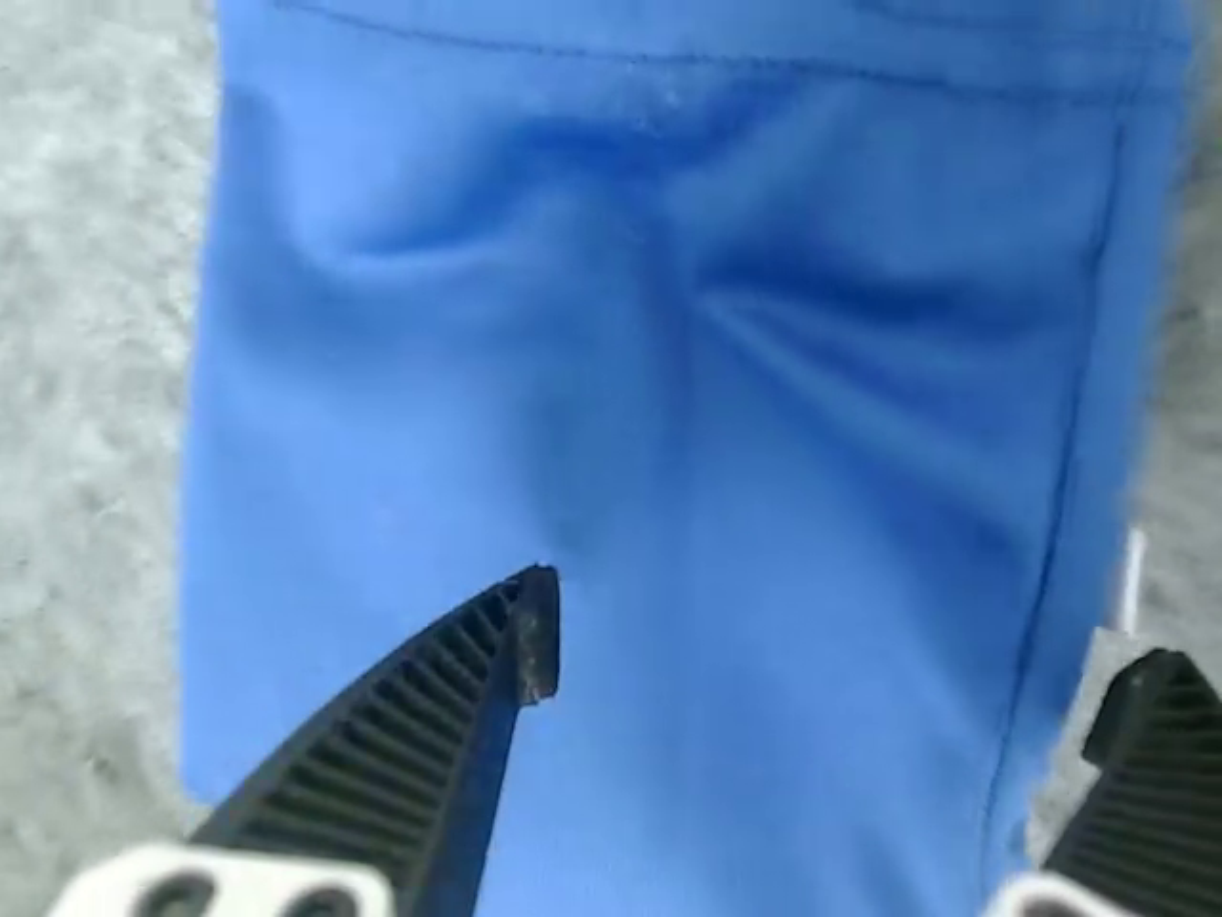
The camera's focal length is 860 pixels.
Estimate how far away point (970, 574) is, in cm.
13.9
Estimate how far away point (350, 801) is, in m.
0.086
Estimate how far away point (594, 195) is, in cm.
14.9
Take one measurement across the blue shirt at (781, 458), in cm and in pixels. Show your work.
Actual span ≈ 17.6 cm
Edge pixels: (184, 458), (1131, 458)
Span in the image = 1131 − 184 = 947 px
